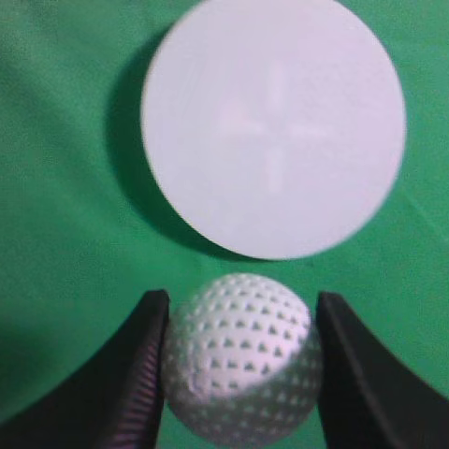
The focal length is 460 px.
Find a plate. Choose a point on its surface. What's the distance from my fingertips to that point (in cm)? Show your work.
Where the fingertips would meet: at (246, 330), depth ≈ 12.0 cm
Plate: at (273, 125), depth ≈ 21.6 cm
Ahead = object depth - fingertip depth = 21.6 - 12.0 = 9.6 cm
Right of the fingertips ≈ 1.5 cm
Down from the fingertips ≈ -7.1 cm
Straight-line distance = √(ahead² + right² + down²) = √(9.6² + 1.5² + (-7.1)²) = 12.0 cm
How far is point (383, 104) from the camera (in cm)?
21.5
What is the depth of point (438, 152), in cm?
22.0
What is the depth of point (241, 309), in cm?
9.9
